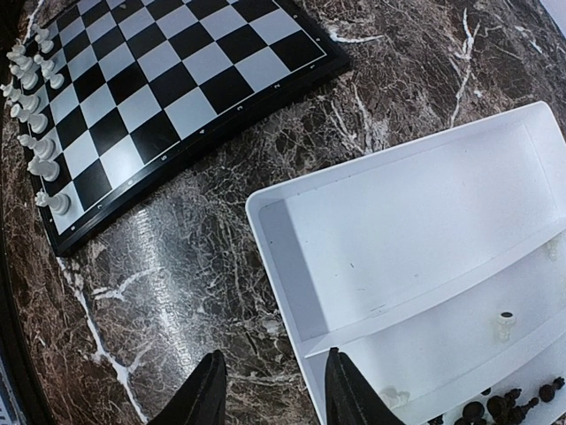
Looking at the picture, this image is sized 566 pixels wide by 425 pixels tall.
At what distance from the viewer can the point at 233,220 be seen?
212 mm

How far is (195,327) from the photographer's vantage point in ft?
0.668

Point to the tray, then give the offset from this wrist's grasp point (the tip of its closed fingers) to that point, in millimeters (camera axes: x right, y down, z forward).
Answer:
(407, 220), offset (94, -46, 109)

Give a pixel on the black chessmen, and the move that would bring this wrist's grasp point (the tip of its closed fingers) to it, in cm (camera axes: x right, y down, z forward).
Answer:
(505, 408), offset (19.6, 11.4, 7.4)

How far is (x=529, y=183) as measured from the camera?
0.198m

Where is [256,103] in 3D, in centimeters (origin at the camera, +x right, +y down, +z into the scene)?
(-1.3, -7.8, 20.6)

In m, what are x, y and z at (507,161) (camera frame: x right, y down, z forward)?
(0.197, -0.044, 0.203)

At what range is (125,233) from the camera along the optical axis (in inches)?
8.52

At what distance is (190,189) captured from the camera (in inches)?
8.57

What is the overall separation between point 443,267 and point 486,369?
0.308 ft

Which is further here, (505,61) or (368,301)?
(505,61)

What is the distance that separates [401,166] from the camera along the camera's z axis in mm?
208

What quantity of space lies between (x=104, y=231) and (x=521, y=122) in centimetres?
37.6

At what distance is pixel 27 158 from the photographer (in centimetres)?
21.6

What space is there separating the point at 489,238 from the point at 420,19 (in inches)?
8.25

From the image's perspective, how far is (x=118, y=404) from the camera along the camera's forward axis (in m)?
0.198

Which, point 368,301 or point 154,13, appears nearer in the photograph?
point 368,301

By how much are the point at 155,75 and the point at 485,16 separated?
0.342 metres
